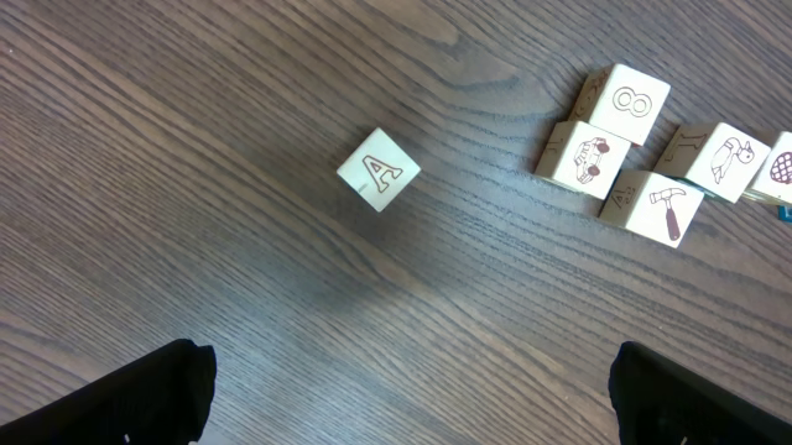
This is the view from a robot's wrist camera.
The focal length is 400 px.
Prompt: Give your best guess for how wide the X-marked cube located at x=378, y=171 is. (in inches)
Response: 1.1 in

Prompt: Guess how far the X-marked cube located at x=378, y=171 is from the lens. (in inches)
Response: 7.6 in

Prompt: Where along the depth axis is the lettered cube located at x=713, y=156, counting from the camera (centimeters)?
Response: 19.3 cm

